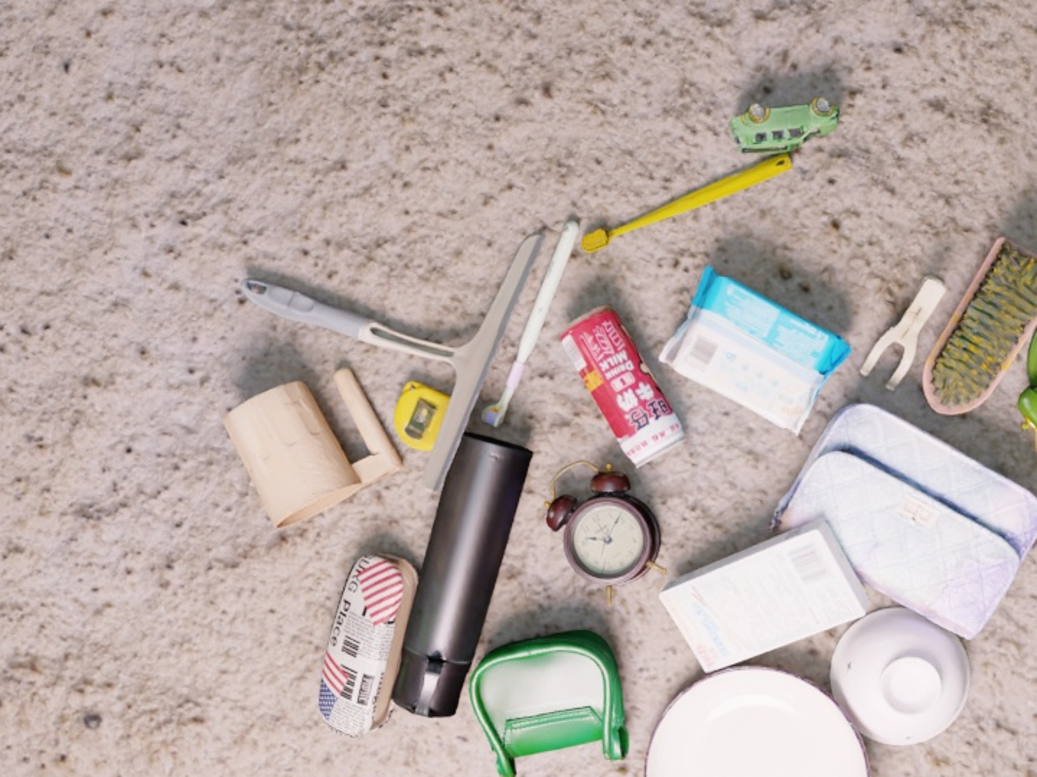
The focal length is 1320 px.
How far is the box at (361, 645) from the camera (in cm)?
115.5
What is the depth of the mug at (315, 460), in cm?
115.2
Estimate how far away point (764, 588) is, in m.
1.086
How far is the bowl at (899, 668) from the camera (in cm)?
110.1
